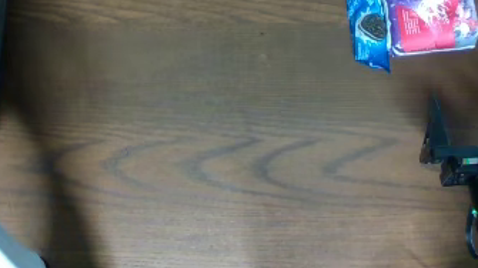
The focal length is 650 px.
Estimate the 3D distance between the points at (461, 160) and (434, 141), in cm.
3.3
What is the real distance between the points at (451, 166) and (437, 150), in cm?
2.2
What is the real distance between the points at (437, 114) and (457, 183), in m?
0.082
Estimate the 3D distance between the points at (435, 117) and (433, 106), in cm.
1.8
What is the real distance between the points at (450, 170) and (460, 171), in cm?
1.1
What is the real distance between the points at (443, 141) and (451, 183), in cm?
6.4
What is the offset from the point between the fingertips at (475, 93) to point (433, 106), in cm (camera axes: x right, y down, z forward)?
-5.5, 1.4, -1.6
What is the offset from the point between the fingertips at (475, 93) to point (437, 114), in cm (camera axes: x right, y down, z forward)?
-5.3, 2.3, -2.7
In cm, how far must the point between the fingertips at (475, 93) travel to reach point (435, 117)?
6.8
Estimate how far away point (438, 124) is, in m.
0.724
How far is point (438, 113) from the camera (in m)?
0.736
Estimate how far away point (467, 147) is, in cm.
70.0
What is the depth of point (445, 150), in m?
0.701
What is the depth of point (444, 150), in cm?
70.1
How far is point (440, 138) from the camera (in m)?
0.709
